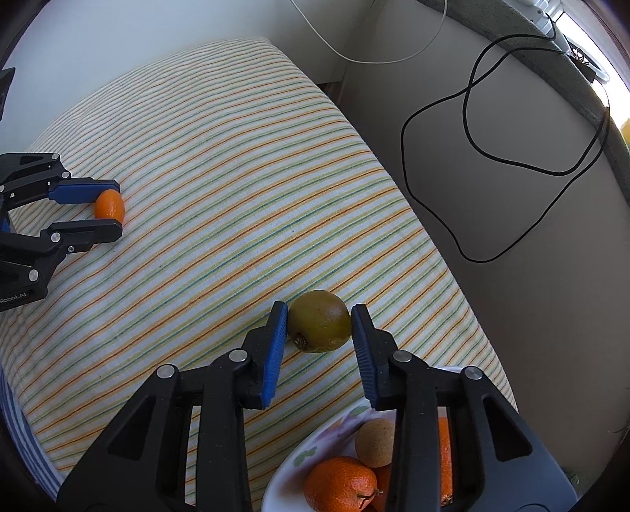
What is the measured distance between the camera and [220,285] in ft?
0.424

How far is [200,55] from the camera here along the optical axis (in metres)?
0.187

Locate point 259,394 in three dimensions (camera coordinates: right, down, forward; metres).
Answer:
(-0.018, 0.046, 0.065)

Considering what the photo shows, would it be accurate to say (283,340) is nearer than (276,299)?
Yes

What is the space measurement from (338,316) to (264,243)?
6.2 cm

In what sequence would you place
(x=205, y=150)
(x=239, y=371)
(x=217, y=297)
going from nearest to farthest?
(x=239, y=371)
(x=217, y=297)
(x=205, y=150)

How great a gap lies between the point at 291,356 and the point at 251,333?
0.043m

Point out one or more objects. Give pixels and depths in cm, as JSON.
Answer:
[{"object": "green-brown fruit", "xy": [321, 321], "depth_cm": 11.0}, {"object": "plate", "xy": [315, 445], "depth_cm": 8.7}]

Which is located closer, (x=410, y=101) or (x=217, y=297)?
(x=217, y=297)

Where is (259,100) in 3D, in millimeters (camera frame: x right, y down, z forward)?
(-50, -129, 178)

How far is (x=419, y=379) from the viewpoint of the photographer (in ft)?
0.214

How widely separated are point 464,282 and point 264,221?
389 millimetres

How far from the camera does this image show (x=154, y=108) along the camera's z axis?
156 millimetres

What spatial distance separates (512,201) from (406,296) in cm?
24.1

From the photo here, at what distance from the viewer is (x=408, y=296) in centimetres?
15.2

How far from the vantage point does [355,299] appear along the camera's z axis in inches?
5.65

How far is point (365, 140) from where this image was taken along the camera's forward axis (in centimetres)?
42.4

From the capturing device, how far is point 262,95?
18.1cm
